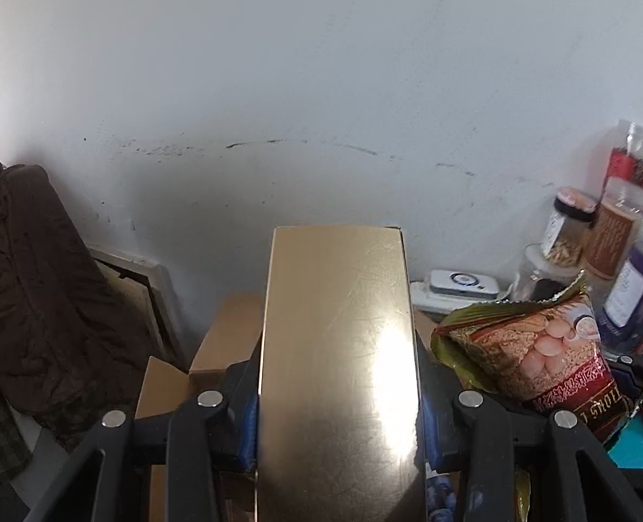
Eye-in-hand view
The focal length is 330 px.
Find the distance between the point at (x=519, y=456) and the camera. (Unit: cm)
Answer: approximately 6.2 centimeters
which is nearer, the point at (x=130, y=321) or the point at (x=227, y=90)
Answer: the point at (x=227, y=90)
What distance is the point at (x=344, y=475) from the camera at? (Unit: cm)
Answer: approximately 7.1 centimeters
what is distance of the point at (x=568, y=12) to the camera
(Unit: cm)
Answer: approximately 22.2 centimeters
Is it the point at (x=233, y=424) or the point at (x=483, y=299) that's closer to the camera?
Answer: the point at (x=233, y=424)
